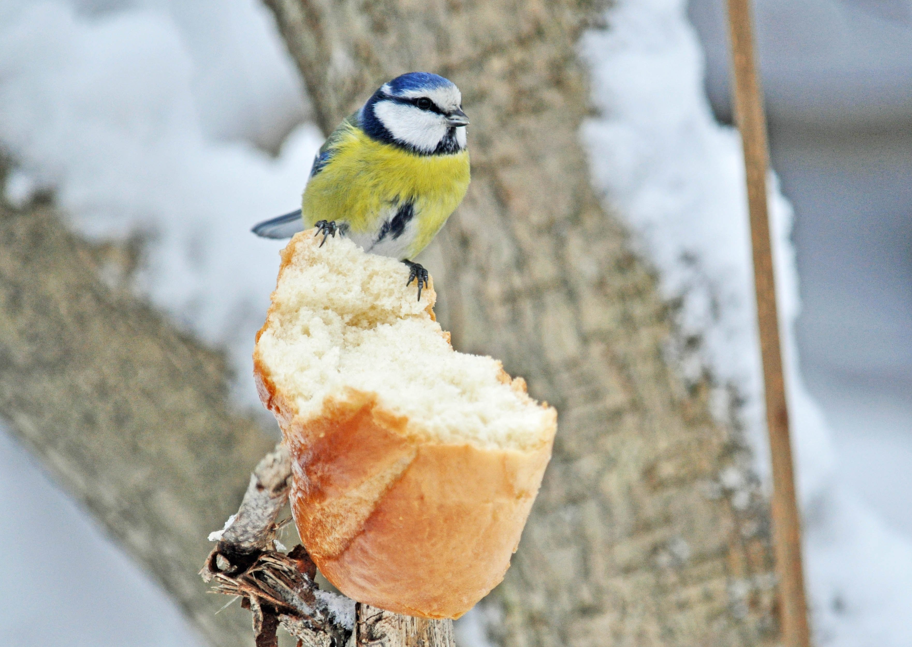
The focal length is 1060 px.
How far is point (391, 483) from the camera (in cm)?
22.9
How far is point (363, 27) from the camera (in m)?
0.45
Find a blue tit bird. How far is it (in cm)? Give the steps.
Location: (388, 172)
Edge pixels: (322, 243), (459, 92)
Size in the image = √((459 - 322)² + (243 - 92)²) = 204 px
Real size ≈ 6.5 cm
Distance = focal length × real size / size in the image = 1060 × 6.5 / 204 = 33.8 cm
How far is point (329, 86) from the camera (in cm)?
45.9
